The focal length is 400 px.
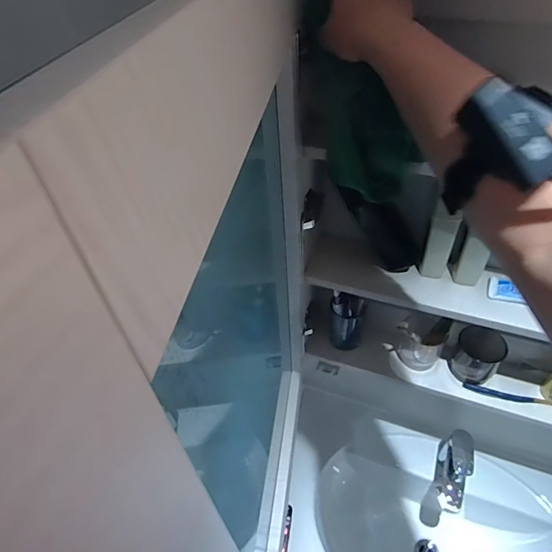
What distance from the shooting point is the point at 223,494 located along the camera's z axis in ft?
3.264

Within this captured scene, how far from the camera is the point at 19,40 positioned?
29.9cm

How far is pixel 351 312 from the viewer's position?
29.47 inches

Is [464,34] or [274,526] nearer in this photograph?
[464,34]

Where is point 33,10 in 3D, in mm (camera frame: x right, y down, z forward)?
(-182, -199, 301)

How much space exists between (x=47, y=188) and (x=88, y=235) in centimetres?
1.6

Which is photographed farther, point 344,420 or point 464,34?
point 344,420

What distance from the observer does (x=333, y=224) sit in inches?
27.59

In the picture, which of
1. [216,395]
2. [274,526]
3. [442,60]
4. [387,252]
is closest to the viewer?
[442,60]

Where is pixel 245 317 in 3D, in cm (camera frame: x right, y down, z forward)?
(-6.0, 8.2, 80.3)

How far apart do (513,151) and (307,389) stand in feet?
3.200

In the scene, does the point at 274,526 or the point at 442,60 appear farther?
the point at 274,526

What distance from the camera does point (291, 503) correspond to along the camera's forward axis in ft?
3.160

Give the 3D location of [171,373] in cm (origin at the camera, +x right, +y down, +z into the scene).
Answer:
(-26.4, 24.7, 103.0)

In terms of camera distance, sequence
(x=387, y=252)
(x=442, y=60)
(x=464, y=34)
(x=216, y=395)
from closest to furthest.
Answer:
(x=442, y=60) < (x=464, y=34) < (x=387, y=252) < (x=216, y=395)

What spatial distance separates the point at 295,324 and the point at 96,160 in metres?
0.579

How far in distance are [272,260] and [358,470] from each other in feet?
2.632

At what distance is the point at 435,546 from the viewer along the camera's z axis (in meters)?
1.021

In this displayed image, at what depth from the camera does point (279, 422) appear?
0.682 metres

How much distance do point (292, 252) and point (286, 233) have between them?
1.48 inches

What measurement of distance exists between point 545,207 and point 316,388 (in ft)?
3.121

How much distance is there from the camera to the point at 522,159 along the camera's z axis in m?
0.242

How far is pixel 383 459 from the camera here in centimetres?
111.1
